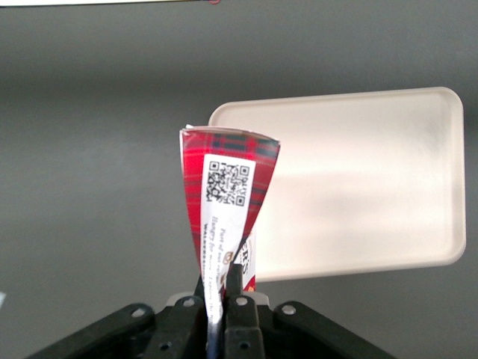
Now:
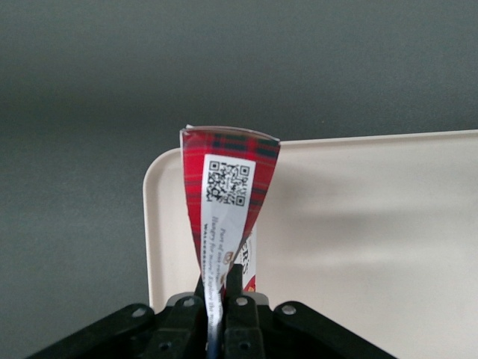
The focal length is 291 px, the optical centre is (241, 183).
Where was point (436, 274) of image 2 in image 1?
[379, 180]
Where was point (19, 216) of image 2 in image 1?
[134, 145]
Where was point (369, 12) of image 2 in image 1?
[345, 14]
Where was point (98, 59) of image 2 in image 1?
[176, 48]
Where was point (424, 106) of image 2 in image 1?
[377, 76]
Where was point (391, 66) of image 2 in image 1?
[358, 50]
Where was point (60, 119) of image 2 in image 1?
[155, 87]
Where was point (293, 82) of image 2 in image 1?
[295, 62]
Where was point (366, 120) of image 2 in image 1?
[340, 85]
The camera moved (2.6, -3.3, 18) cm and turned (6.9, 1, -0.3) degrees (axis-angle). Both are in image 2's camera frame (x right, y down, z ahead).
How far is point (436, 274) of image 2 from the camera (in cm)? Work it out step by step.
Match in image 1: (379, 180)
Lens distortion: small
Without the rotation = (379, 180) rotated by (-6.9, -1, 0.3) degrees = (374, 216)
Disparity in x = 374 - 436 = -62 px
Pixels from centre = 374 - 241 = 133 px
Depth = (focal length × move right - pixels from centre × move ahead) / disparity = (291 × 2.6 - 133 × 18) / (-62) = (756.6 - 2394) / (-62) = -1637.4 / (-62) = 26.4 cm
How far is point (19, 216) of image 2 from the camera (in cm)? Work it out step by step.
Match in image 1: (134, 145)
Lens distortion: small
Without the rotation = (134, 145) rotated by (-6.9, -1, 0.3) degrees = (129, 180)
Disparity in x = 129 - 19 = 110 px
Pixels from centre = 129 - 241 = -112 px
Depth = (focal length × move right - pixels from centre × move ahead) / disparity = (291 × 2.6 - (-112) × 18) / 110 = (756.6 - (-2016)) / 110 = 2772.6 / 110 = 25.2 cm
